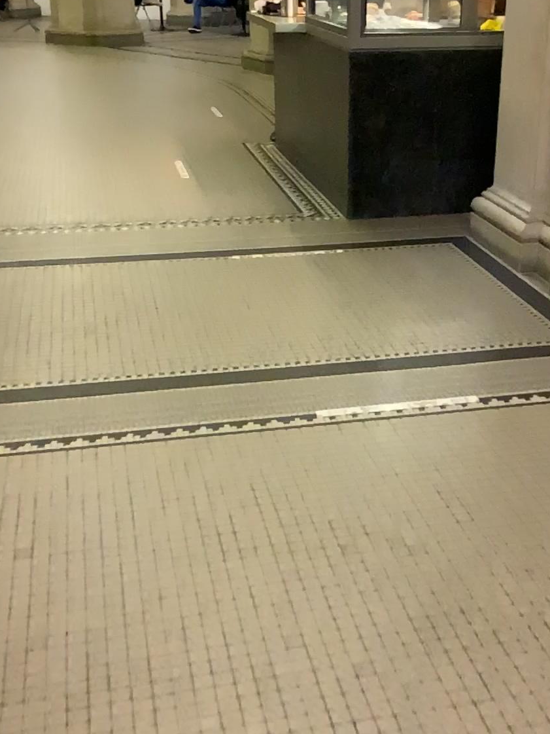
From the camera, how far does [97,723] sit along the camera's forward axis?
7.08 ft

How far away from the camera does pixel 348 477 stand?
314cm

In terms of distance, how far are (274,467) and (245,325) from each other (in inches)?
49.3

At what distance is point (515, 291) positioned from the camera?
15.7 feet

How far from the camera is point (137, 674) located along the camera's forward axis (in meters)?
2.30

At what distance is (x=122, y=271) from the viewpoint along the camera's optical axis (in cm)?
503

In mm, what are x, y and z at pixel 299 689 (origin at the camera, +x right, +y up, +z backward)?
(52, -689, -2233)

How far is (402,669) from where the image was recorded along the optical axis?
229cm

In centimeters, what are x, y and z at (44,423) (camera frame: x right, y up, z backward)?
(-77, -19, -352)

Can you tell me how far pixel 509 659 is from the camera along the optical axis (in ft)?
7.59

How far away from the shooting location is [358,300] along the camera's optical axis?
4.65 metres

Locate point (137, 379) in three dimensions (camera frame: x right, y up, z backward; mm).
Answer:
(-500, -46, -3841)

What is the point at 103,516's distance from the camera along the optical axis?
2.95m

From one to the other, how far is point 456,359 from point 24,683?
221 centimetres
